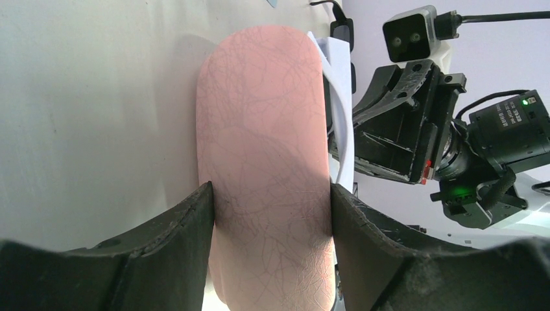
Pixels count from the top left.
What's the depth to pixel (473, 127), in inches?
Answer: 10.5 in.
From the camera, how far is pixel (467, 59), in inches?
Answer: 26.4 in.
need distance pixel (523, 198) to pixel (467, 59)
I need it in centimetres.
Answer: 49.7 cm.
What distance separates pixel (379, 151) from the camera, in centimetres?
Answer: 22.3 cm.
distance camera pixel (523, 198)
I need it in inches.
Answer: 12.1 in.
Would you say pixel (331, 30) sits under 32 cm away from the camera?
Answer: Nope.
